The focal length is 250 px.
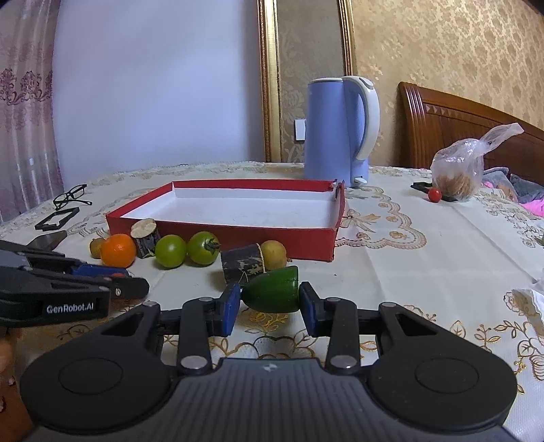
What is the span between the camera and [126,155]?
1.109m

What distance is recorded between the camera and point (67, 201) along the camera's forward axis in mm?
540

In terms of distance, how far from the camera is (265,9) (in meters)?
0.776

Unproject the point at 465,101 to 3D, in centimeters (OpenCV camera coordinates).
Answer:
(102.9, -65.9, 90.6)

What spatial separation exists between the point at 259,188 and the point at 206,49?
3.076 ft

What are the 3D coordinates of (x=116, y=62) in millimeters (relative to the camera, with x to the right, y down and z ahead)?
(-774, -839, 913)

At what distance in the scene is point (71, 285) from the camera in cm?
10.8

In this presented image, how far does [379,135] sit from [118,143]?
1283 millimetres

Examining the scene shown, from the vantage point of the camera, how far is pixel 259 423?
0.038m

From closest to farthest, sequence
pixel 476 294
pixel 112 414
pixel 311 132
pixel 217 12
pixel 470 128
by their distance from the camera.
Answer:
pixel 112 414 → pixel 476 294 → pixel 311 132 → pixel 217 12 → pixel 470 128

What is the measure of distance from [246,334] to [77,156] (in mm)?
1482

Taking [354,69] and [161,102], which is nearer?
[354,69]

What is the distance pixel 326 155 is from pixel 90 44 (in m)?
1.423

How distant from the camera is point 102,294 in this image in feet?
0.404

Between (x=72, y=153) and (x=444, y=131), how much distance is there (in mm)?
1955

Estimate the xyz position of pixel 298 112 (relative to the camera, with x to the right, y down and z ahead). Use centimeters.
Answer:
(12.3, -47.7, 98.0)

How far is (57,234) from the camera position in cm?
32.4

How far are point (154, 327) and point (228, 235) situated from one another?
18.8 centimetres

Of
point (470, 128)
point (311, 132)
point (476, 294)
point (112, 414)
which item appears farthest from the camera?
point (470, 128)

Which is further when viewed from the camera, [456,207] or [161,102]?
[161,102]

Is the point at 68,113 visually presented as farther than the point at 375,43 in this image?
Yes

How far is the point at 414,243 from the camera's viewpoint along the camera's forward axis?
0.271 meters

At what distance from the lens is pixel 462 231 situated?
28.8cm
